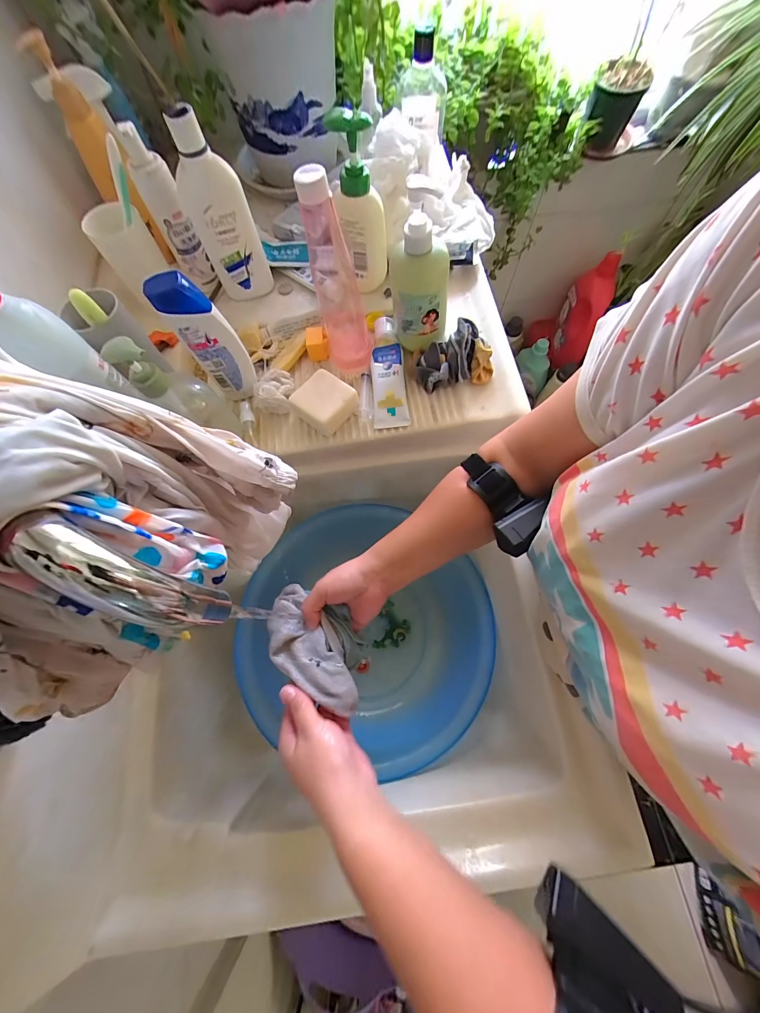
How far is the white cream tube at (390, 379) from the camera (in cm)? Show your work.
Edges: (379, 317), (392, 428)
Physical size ~ 15.3 cm
Size in pixels = sqrt((392 - 379)**2 + (428 - 317)**2) = 112 px
Focal length ~ 340 px
Depth = focal length * physical size / size in pixels = 340 * 15.3 / 112 = 46.4 cm
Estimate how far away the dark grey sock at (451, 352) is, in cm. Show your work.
Edges: (419, 385), (478, 330)
Physical size ~ 10.7 cm
Size in pixels = sqrt((478 - 419)**2 + (385 - 330)**2) = 81 px
Depth = focal length * physical size / size in pixels = 340 * 10.7 / 81 = 44.9 cm
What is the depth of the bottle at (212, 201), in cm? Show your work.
Edges: (174, 104), (257, 298)
Physical size ~ 27.4 cm
Size in pixels = sqrt((257 - 174)**2 + (298 - 104)**2) = 211 px
Depth = focal length * physical size / size in pixels = 340 * 27.4 / 211 = 44.2 cm
